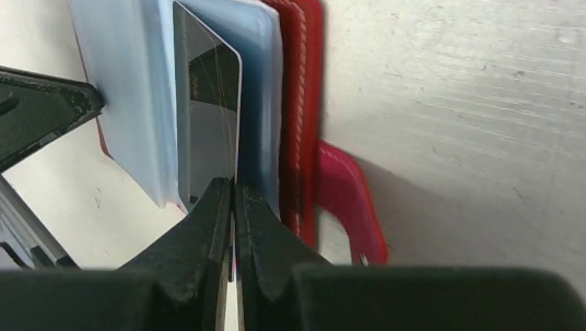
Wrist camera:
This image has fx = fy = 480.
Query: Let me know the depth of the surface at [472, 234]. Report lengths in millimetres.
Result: approximately 117 millimetres
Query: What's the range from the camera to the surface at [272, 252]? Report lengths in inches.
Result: approximately 3 inches
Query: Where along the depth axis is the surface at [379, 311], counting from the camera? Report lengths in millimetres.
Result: approximately 33 millimetres
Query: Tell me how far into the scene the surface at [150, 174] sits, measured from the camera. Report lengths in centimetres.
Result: approximately 21 centimetres
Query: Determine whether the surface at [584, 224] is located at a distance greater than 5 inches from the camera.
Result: no
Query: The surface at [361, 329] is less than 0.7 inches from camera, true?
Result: no
